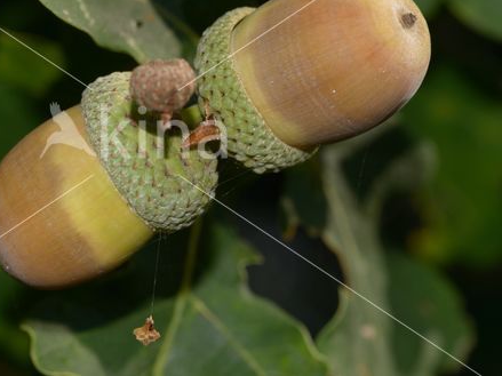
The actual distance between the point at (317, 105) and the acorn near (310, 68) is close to 0.5 centimeters.
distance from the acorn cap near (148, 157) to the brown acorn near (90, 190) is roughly 0.8 centimeters
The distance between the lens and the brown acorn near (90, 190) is 18.0 centimeters.
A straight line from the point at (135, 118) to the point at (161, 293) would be 4.0 centimeters long.
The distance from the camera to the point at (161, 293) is 21.2 centimeters.
